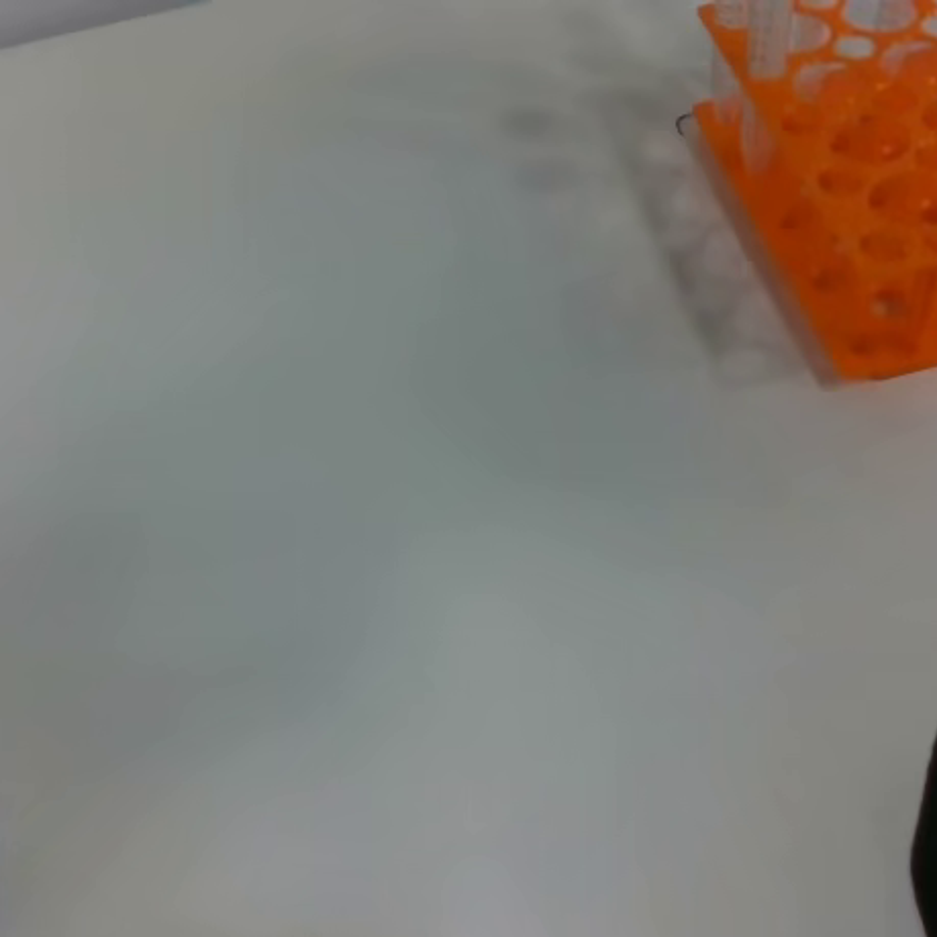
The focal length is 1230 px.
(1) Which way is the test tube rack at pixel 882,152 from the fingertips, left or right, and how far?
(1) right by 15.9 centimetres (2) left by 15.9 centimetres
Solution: (1)
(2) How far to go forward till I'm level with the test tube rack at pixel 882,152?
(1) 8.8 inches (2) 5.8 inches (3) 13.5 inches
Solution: (3)
